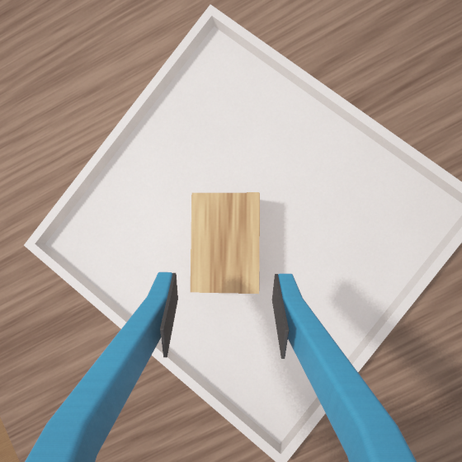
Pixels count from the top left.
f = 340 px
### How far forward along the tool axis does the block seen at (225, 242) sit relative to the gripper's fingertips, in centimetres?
5.2cm.

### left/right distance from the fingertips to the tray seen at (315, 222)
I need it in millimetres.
67mm right.

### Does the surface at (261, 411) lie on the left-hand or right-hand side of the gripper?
Right.

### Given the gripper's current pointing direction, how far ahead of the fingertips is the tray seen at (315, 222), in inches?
3.3in.

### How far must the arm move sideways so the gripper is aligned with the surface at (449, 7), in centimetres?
17.1cm right.

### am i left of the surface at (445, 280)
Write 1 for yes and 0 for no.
1

